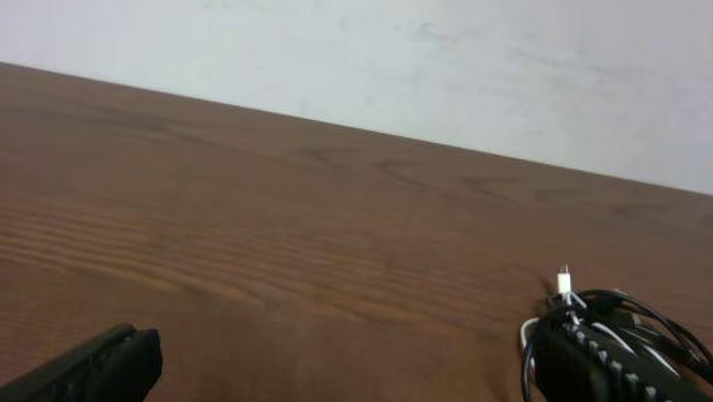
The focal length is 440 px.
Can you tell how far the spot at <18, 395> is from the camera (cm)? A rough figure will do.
6
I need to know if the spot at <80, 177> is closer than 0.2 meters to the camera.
No
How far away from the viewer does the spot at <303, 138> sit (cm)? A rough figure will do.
56
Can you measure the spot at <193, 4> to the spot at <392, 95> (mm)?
279
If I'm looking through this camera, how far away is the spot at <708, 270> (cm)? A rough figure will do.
48
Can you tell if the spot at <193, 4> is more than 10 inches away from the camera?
Yes
